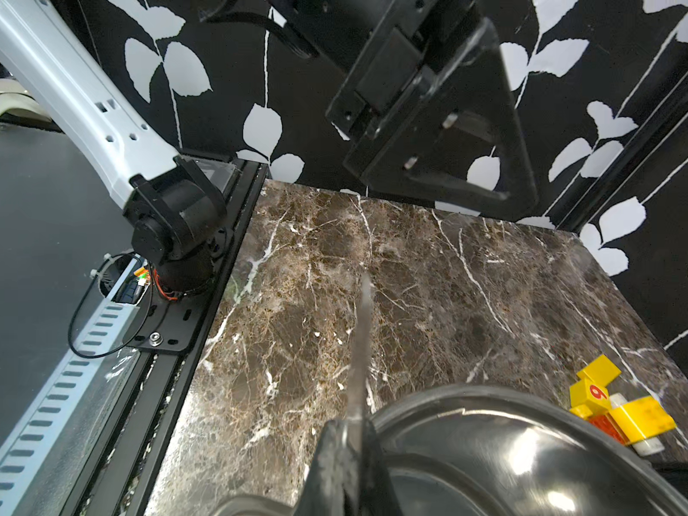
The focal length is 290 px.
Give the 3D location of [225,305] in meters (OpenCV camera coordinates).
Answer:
(-0.156, 0.059, 0.378)

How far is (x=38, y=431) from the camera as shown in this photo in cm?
25.7

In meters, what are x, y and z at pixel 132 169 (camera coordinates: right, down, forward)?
(-0.194, -0.075, 0.267)

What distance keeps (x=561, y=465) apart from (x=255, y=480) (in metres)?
0.248

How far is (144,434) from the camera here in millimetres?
274

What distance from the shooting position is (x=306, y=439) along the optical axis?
0.293 meters

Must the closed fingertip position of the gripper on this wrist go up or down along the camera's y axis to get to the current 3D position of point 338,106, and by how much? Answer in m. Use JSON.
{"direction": "up", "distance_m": 0.116}

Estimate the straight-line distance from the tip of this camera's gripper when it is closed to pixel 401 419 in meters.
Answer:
0.081

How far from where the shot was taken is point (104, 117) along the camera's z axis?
0.261 metres

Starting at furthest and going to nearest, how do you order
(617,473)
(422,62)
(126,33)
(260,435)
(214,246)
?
(126,33) > (214,246) > (260,435) > (617,473) > (422,62)

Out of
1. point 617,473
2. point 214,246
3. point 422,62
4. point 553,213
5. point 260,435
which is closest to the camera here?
point 422,62

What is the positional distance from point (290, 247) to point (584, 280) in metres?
0.561

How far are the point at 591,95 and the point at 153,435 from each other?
0.809 m

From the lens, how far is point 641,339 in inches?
18.78

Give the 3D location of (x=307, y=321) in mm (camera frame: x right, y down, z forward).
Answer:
(-49, 80, 384)

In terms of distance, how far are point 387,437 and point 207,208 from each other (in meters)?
0.260

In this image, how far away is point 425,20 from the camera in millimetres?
109

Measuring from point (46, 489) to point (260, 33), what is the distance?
0.582m

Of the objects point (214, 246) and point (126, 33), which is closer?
point (214, 246)

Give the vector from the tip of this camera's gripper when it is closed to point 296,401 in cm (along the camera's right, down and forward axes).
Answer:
(-5.3, 9.5, 22.2)

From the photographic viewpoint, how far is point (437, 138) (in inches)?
4.54

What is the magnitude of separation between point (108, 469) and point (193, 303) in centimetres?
16.5

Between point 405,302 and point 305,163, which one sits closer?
point 405,302

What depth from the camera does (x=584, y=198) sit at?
659 millimetres

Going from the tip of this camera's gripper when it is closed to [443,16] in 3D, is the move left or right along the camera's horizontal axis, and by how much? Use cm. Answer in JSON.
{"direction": "right", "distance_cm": 3.7}

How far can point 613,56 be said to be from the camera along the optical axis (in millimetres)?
490
